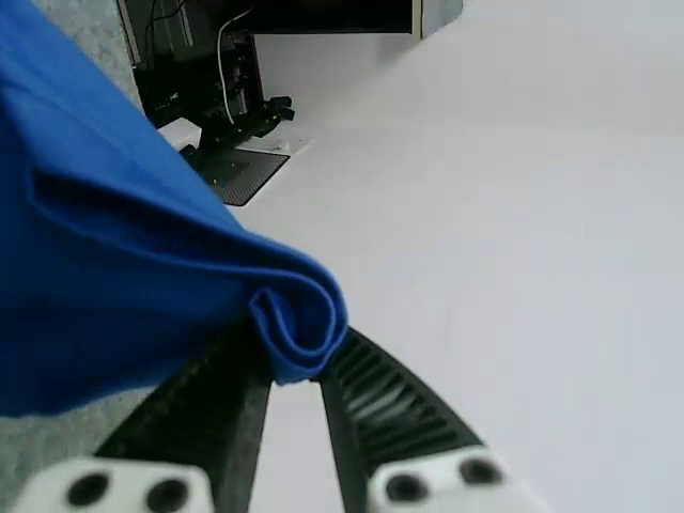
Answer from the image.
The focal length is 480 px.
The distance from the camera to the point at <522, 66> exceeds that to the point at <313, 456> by 20.1 inches.
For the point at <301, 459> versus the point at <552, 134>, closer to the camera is the point at <301, 459>.
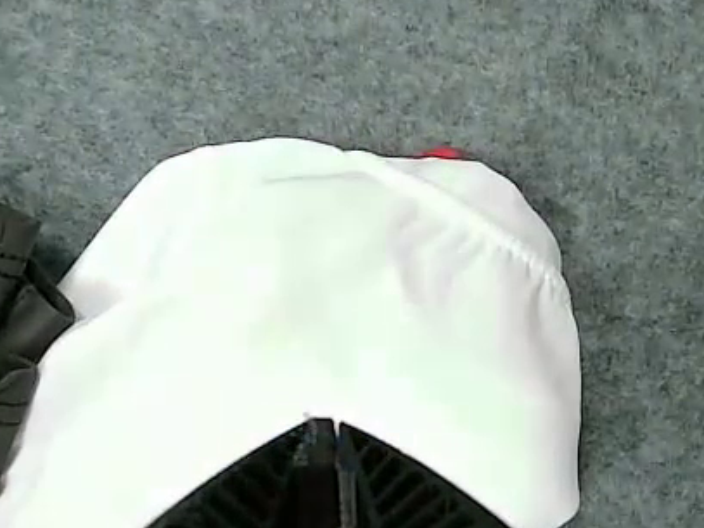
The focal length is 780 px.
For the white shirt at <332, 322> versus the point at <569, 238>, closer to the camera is the white shirt at <332, 322>.
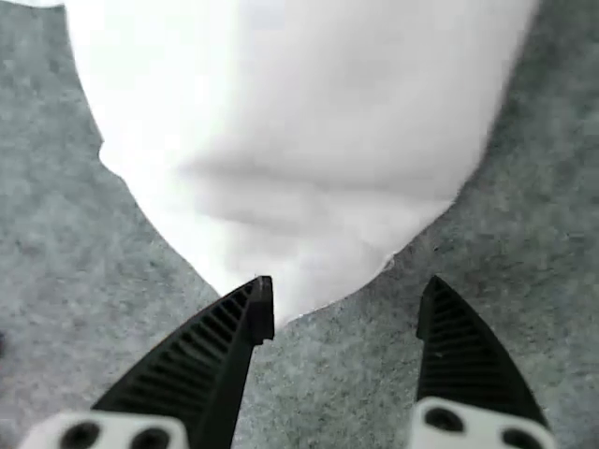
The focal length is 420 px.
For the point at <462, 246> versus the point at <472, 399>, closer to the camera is the point at <472, 399>.
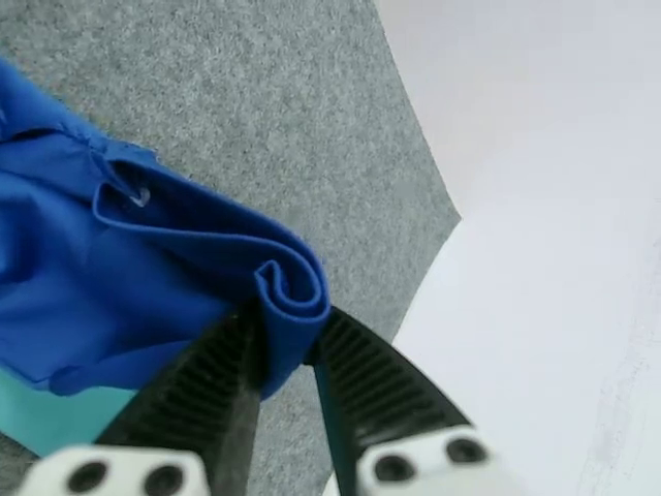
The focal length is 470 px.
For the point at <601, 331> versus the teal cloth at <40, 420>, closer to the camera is the teal cloth at <40, 420>.
